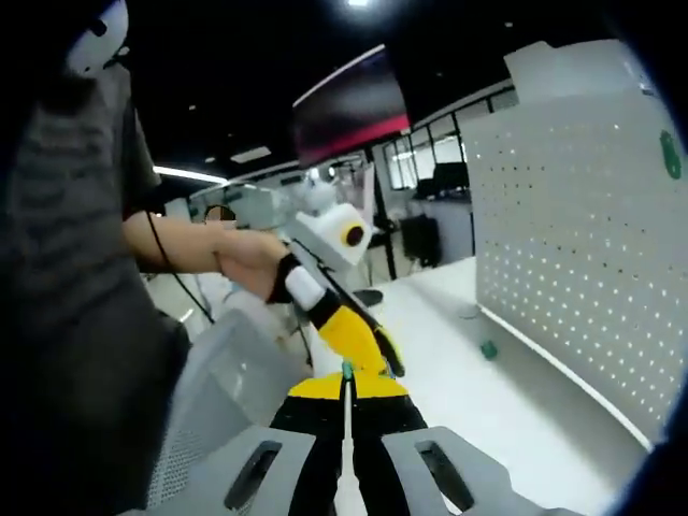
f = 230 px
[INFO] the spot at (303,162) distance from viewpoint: 954 mm
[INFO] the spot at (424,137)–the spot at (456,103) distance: 1314 mm
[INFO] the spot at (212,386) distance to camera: 196 mm
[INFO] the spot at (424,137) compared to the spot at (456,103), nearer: the spot at (456,103)
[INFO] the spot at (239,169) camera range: 5076 mm
